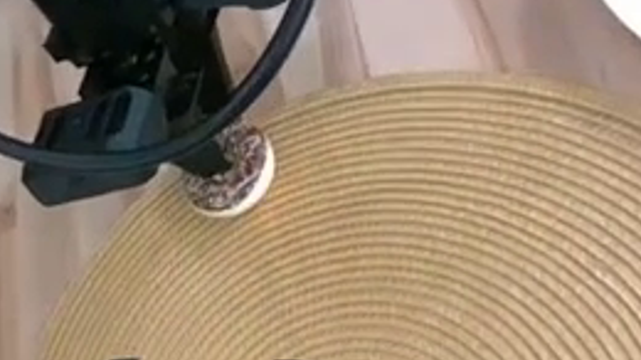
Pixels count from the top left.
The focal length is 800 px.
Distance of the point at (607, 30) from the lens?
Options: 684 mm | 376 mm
376 mm
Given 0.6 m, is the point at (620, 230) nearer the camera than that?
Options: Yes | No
Yes
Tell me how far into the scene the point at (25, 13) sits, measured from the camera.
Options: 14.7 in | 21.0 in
21.0 in
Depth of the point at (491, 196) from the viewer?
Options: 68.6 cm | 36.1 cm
36.1 cm
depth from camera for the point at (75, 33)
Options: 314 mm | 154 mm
314 mm
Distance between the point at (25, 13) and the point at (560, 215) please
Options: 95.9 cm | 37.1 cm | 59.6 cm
37.1 cm
